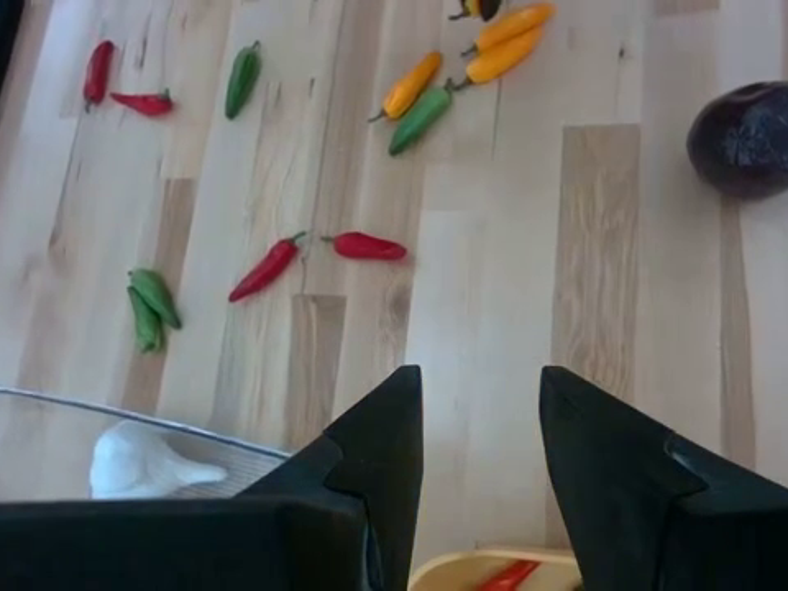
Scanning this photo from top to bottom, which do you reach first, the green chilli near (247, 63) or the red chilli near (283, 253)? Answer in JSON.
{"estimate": "the green chilli"}

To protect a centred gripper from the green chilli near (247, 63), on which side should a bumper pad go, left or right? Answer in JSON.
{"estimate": "left"}

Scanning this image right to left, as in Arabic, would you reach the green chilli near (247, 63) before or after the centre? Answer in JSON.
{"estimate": "after"}

